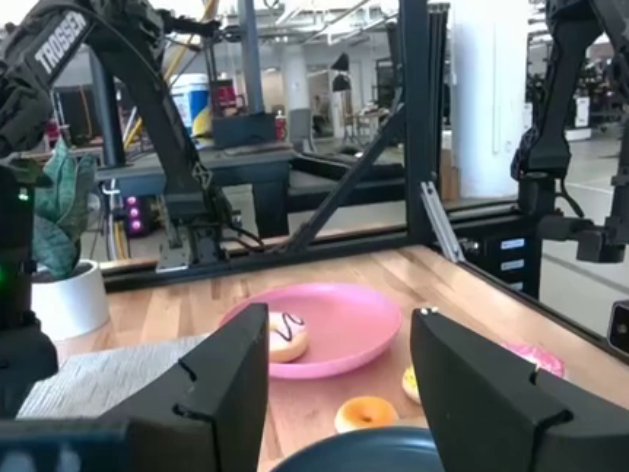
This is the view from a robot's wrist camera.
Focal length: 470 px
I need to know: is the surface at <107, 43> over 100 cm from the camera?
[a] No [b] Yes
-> a
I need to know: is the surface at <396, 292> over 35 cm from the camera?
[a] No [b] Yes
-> b
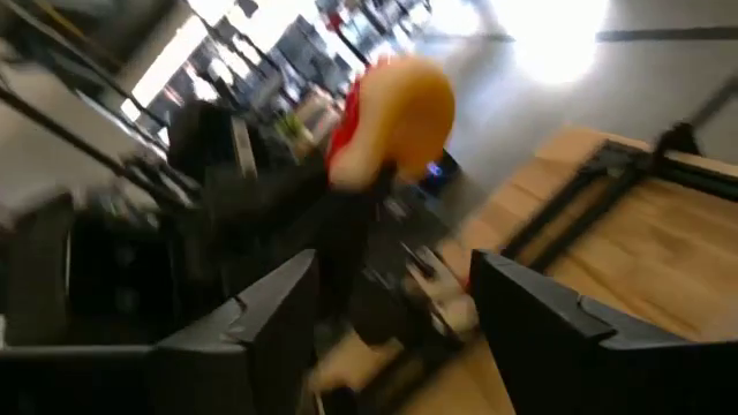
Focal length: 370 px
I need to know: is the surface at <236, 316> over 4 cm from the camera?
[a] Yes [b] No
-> a
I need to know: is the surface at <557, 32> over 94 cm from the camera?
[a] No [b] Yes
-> b
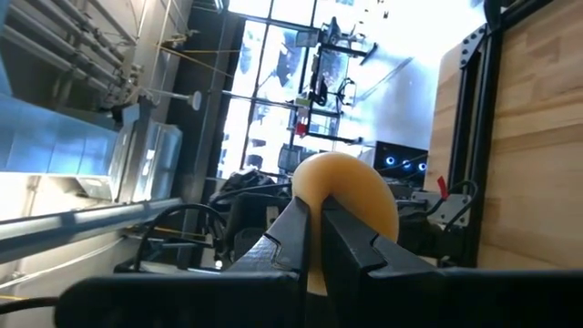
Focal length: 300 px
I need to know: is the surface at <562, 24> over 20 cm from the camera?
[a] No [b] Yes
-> b
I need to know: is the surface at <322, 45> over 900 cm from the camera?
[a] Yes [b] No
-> b
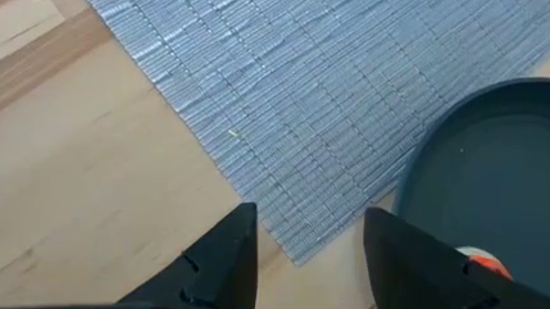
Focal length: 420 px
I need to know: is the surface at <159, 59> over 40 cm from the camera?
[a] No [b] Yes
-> a
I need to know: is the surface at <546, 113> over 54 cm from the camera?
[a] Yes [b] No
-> b
